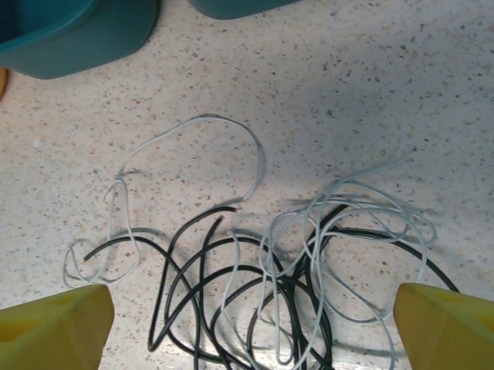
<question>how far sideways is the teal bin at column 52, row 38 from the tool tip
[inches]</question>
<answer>Just about 5.0 inches left.</answer>
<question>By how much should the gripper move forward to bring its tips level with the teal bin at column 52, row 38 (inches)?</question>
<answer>5.8 inches in the pointing direction.</answer>
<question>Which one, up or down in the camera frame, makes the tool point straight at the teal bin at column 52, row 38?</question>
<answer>Up.</answer>
